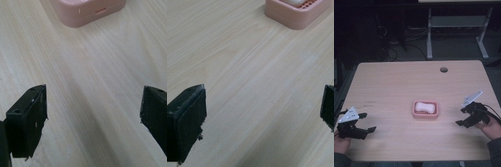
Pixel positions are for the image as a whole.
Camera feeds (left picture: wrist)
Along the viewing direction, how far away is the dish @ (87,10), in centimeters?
About 15.7 centimeters.
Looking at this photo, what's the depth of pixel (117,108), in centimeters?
About 15.3 centimeters.
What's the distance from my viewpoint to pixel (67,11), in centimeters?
About 15.4 centimeters.
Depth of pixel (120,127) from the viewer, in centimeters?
About 14.8 centimeters.
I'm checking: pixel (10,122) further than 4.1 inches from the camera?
Nope.
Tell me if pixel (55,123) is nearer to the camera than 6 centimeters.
Nope.
